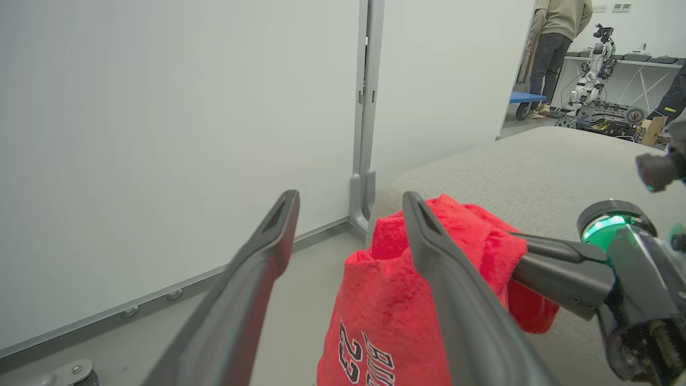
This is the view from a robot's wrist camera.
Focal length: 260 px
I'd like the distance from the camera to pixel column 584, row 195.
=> Pixel column 584, row 195 sits about 489 mm away.
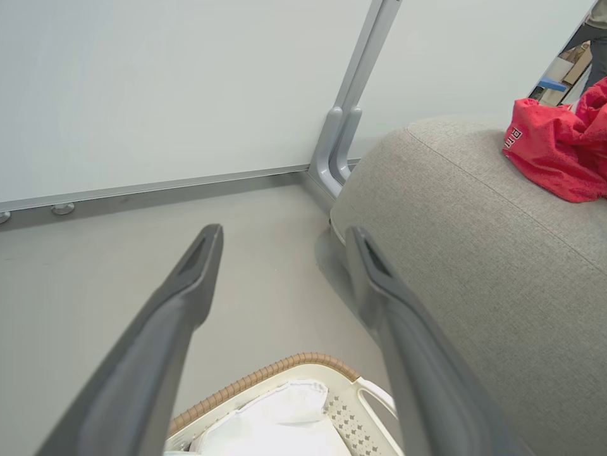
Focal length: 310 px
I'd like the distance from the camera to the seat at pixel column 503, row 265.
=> The seat at pixel column 503, row 265 sits about 379 mm away.
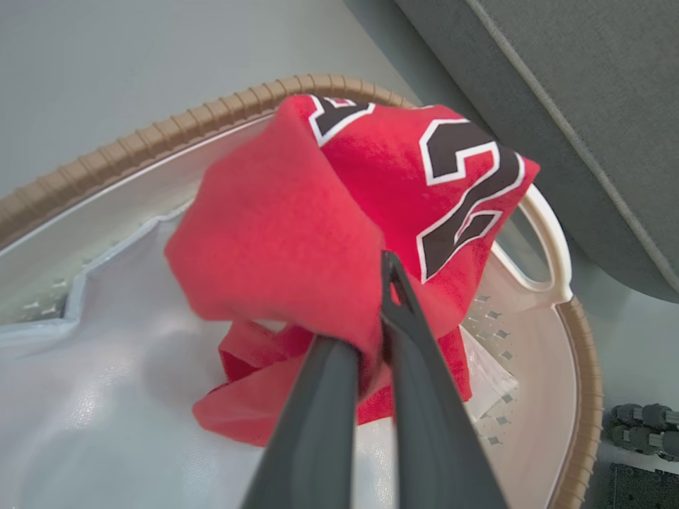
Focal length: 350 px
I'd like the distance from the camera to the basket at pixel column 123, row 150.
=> The basket at pixel column 123, row 150 sits about 118 mm away.
